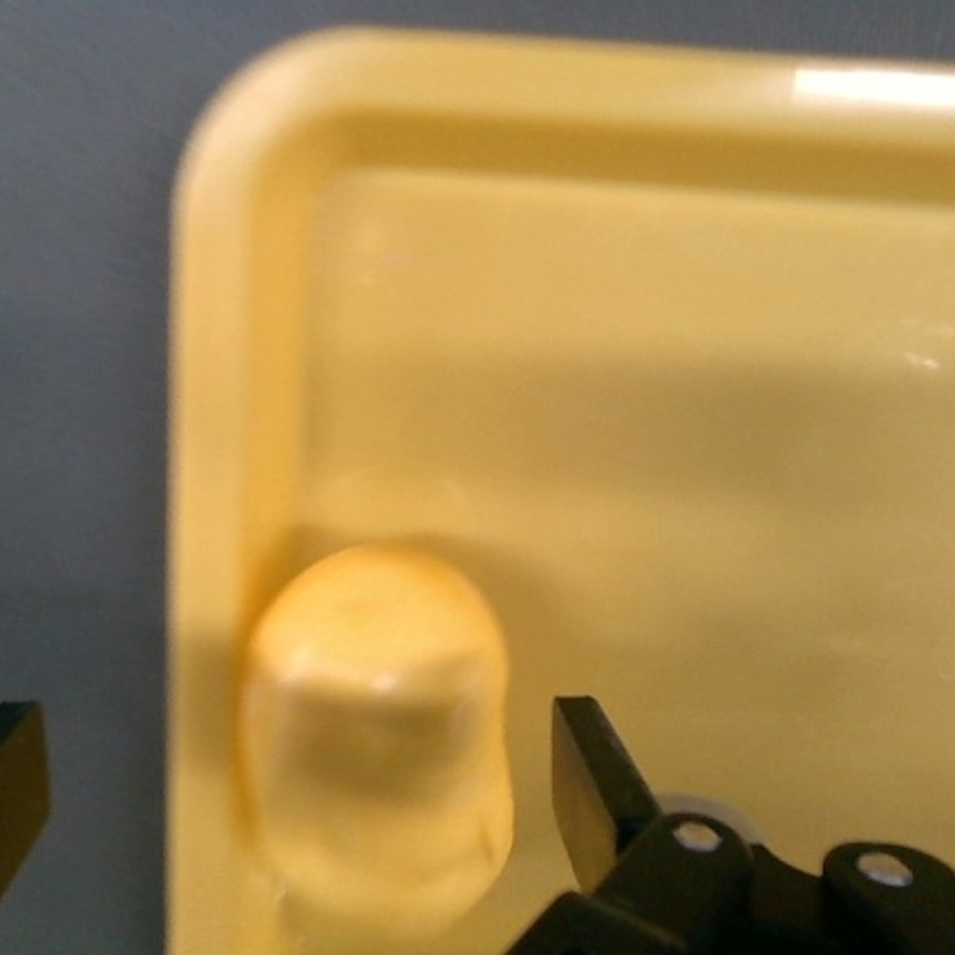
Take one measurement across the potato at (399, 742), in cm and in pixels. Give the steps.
Physical size ≈ 6.0 cm
Opposite edges: (239, 750), (505, 737)
Size in the image = √((505 − 239)² + (750 − 737)²) = 266 px
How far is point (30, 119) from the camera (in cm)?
20.1
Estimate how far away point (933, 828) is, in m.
0.23
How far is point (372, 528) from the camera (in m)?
0.22
